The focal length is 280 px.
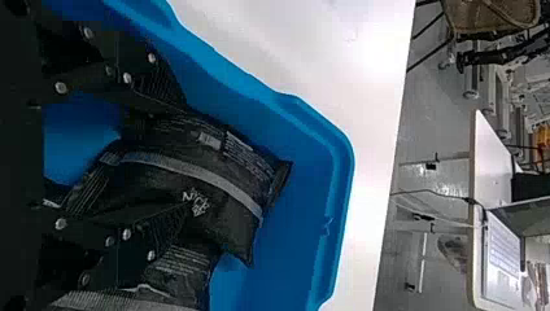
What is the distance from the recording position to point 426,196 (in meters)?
2.117

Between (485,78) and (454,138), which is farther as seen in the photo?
(485,78)

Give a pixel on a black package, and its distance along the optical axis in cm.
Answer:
[240,188], 19.9 cm

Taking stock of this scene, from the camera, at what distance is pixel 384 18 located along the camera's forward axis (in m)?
0.425

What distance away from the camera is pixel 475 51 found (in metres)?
2.923

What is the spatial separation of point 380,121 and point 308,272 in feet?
0.860

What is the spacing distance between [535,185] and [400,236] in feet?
2.943

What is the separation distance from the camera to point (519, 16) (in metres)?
1.581

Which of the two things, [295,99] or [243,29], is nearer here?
[295,99]

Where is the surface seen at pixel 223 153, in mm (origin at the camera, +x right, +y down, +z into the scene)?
(-38, 0, 194)

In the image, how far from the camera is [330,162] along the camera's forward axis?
0.717ft

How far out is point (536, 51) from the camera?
8.081ft

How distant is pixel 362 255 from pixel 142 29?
12.49 inches

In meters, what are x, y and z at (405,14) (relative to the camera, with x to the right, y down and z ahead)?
(0.212, -0.235, 0.471)

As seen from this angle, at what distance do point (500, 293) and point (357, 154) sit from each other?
2.524 feet

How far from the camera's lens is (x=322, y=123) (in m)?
0.198

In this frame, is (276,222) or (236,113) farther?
(276,222)

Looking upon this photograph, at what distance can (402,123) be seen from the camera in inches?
78.17
